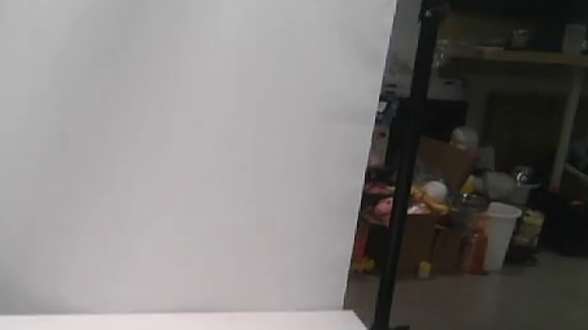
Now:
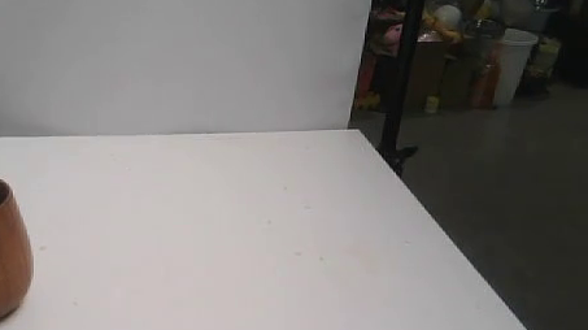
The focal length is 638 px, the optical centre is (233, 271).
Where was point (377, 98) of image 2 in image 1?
[371, 262]
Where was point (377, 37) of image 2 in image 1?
[369, 208]
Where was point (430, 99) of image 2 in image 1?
[422, 264]
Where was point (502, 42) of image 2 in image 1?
[488, 214]
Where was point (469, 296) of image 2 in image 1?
out of view
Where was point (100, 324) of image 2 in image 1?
out of view
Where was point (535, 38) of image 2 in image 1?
[519, 211]
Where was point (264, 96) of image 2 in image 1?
[263, 280]
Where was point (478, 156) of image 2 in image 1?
[472, 320]
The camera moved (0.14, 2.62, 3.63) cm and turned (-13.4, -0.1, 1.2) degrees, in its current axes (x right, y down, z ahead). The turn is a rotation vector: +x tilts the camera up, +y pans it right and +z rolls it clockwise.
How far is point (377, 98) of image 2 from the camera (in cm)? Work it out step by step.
Match in image 1: (371, 262)
Lens distortion: small
Corrected for the turn = (371, 262) rotated by (13.4, 0.1, -1.2) degrees = (375, 106)
Parallax in y = 106 - 98 = 8 px, too small to triangulate
Depth: about 277.4 cm
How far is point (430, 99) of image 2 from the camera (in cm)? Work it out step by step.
Match in image 1: (422, 264)
Lens distortion: small
Corrected for the turn = (422, 264) rotated by (13.4, 0.1, -1.2) degrees = (427, 107)
Parallax in y = 107 - 99 = 8 px, too small to triangulate
Depth: about 310.8 cm
